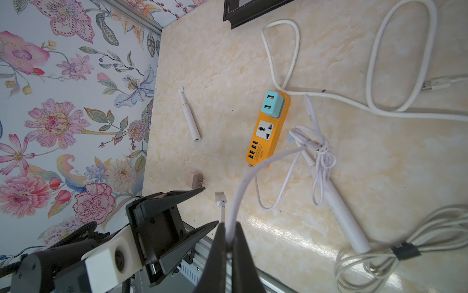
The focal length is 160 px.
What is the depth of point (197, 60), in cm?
56.8
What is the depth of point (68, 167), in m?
0.58
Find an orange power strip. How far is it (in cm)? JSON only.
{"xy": [266, 136], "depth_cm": 35.3}
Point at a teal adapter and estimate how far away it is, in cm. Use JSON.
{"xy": [272, 103], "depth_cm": 30.5}
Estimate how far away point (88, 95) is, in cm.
60.9
